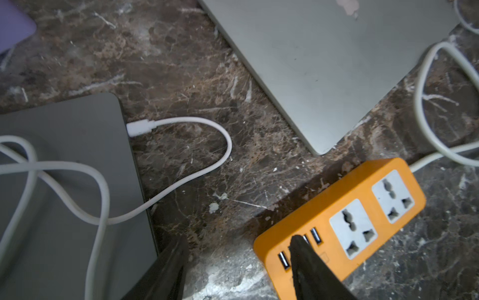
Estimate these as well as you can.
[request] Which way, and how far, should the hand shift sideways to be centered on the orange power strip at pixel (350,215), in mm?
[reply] 94 millimeters to the right
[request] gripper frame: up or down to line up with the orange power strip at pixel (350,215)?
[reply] down
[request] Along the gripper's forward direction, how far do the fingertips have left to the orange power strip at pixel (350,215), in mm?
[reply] 39 millimeters
